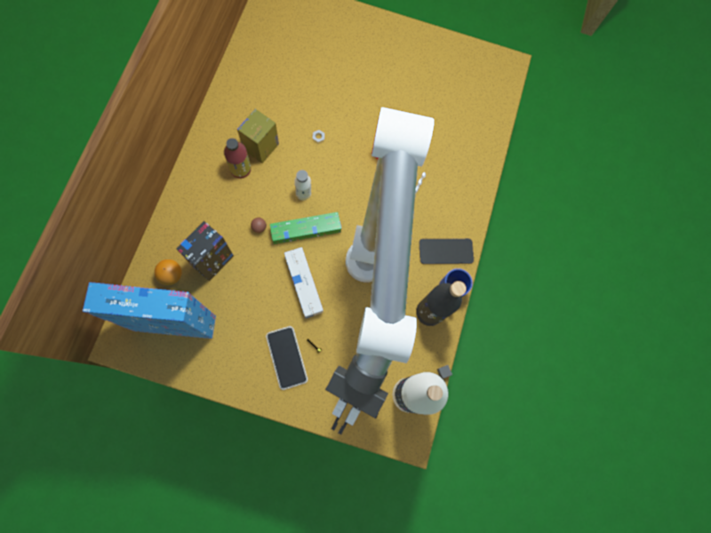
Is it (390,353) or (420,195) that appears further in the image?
(420,195)

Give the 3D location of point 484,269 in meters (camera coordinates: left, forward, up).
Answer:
(-0.530, 2.128, -0.013)

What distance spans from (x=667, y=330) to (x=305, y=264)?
161.0 centimetres

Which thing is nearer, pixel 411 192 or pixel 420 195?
pixel 411 192

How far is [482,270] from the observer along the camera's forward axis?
2126 mm

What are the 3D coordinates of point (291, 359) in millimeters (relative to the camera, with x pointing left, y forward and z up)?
(165, 1332, -238)

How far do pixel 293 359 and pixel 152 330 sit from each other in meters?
0.36

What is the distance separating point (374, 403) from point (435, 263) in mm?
543

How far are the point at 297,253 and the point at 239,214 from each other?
0.676 feet

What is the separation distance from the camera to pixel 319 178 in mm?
1474

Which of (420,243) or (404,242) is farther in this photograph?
(420,243)

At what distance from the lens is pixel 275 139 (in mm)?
1449

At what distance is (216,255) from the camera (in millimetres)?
1284

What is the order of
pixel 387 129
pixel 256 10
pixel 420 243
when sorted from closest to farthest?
pixel 387 129 < pixel 420 243 < pixel 256 10

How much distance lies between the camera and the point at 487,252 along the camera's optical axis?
2.15 meters

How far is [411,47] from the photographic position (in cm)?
160.5

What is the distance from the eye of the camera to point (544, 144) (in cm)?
229.4

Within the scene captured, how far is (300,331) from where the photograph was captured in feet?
4.46

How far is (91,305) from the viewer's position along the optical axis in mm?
1048

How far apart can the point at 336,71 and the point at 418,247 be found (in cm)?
59.6

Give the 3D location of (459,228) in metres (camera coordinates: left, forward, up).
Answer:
(-0.294, 1.464, 0.107)

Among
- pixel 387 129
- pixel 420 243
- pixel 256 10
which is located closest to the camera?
pixel 387 129

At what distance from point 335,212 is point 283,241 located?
0.524 ft
